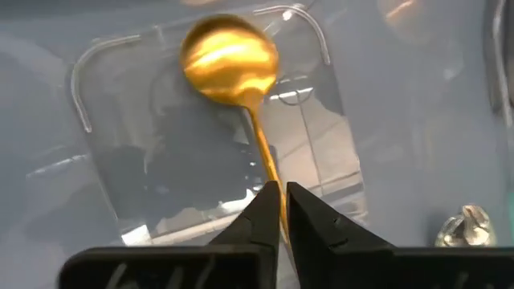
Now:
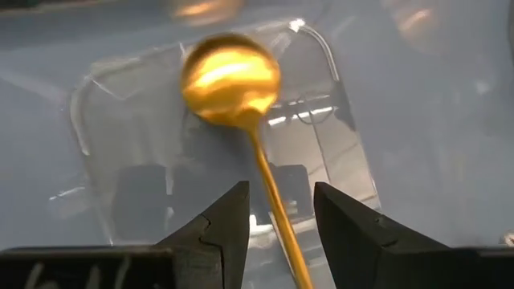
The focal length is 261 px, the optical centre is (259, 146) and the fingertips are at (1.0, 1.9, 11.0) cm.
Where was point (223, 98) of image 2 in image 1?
[223, 78]
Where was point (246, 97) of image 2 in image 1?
[246, 78]
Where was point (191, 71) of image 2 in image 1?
[190, 51]
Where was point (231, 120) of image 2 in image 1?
[232, 99]
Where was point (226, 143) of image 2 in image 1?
[219, 119]
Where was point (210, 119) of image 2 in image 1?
[211, 97]
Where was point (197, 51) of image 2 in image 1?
[195, 31]
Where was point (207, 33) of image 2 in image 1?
[204, 13]
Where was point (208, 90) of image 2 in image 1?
[208, 69]
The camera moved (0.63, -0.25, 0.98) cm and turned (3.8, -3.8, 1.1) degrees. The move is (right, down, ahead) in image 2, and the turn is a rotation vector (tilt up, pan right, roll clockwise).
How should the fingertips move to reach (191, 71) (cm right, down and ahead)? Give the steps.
Same point in image 1: (190, 51)
Lens distortion: small
With the camera's turn undone = (190, 51) rotated by (-3.8, 3.8, -1.1) degrees = (208, 73)
Disparity in x = 208 - 191 = 17 px
Pixels from centre = 208 - 259 = -51 px
Depth = (focal length · move right - pixels from centre · move ahead) / disparity = (261 · 0.63 - (-51) · 0.98) / 17 = (164.43 - (-49.98)) / 17 = 214.41 / 17 = 12.6 cm
Right of the camera = (x - centre x) · depth / focal length = (191 - 259) · 12.6 / 261 = -3.3 cm
Down from the camera = (y - centre y) · depth / focal length = (71 - 146) · 12.6 / 261 = -3.6 cm
Offset = (right, down, depth) - fingertips = (-3.3, -3.6, 12.6) - (1.0, 1.9, 11.0) = (-4.3, -5.5, 1.6) cm
Would closing now pinch that exact spot? no
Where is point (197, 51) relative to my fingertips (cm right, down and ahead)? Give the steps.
Same point in image 1: (195, 31)
Lens distortion: small
With the camera's turn undone = (195, 31) rotated by (-3.8, 3.8, -1.1) degrees = (213, 54)
Disparity in x = 213 - 197 = 16 px
Pixels from centre = 213 - 259 = -46 px
Depth = (focal length · move right - pixels from centre · move ahead) / disparity = (261 · 0.63 - (-46) · 0.98) / 16 = (164.43 - (-45.08)) / 16 = 209.51 / 16 = 13.1 cm
Right of the camera = (x - centre x) · depth / focal length = (197 - 259) · 13.1 / 261 = -3.1 cm
Down from the camera = (y - centre y) · depth / focal length = (51 - 146) · 13.1 / 261 = -4.8 cm
Offset = (right, down, depth) - fingertips = (-3.1, -4.8, 13.1) - (1.0, 1.9, 11.0) = (-4.1, -6.7, 2.1) cm
Would closing now pinch that exact spot? no
